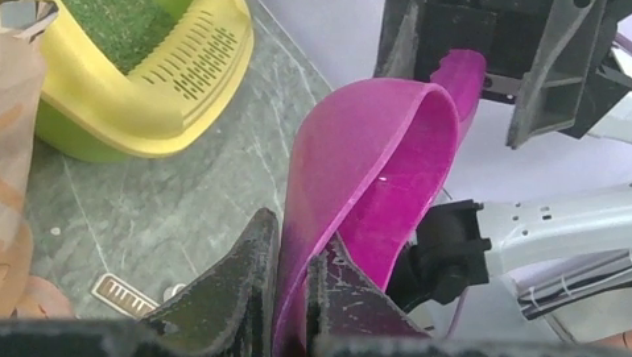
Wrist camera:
Query: For the log: distance between the surface at [465, 25] and the surface at [630, 289] in inches? Answer in JSON.
Result: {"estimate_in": 30.9}
Query: For the log: distance between the surface at [523, 191] and the surface at [188, 216] in inches? Answer in JSON.
Result: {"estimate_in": 21.6}
Query: For the log: distance between the surface at [74, 345] and the surface at [158, 279] in inches? Answer in JSON.
Result: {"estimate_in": 18.3}
